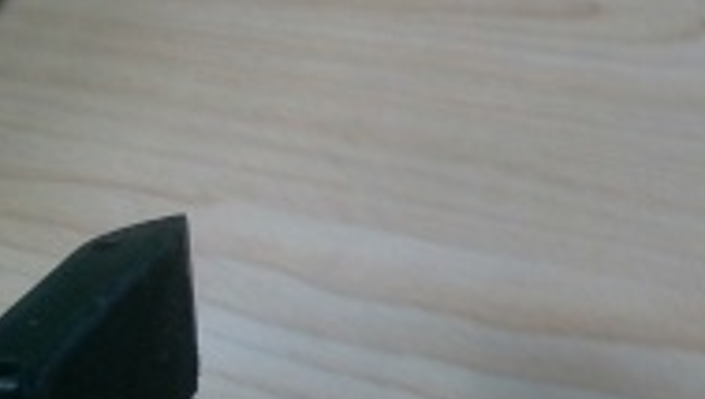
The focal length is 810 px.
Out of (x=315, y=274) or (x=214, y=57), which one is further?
(x=214, y=57)

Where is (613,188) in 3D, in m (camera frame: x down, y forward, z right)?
(-0.003, 0.202, 0.067)

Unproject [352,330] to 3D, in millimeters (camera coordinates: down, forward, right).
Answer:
(30, 186, 0)

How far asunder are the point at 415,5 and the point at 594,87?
0.202 ft

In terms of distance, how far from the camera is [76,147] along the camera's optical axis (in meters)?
0.227

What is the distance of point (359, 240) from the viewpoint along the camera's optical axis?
20.0cm

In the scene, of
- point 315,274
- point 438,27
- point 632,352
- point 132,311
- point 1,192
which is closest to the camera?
point 132,311

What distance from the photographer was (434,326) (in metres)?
0.184

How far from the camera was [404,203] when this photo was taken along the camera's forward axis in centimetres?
20.6

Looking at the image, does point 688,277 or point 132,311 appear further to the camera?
point 688,277

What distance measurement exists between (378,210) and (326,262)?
0.064ft

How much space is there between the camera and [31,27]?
258 mm

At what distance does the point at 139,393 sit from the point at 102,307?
0.012 m

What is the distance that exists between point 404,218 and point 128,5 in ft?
0.393

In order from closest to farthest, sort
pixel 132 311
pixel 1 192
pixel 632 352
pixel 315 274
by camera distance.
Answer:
pixel 132 311, pixel 632 352, pixel 315 274, pixel 1 192

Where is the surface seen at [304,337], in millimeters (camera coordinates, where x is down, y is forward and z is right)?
(32, 186, -11)

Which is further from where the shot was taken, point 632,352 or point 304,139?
point 304,139

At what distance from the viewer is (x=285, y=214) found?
207mm

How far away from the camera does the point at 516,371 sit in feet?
0.577

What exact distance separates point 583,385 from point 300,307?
0.219ft

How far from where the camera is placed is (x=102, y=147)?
22.6cm

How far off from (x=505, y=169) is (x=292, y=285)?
63 mm

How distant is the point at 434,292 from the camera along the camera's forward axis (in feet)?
0.622
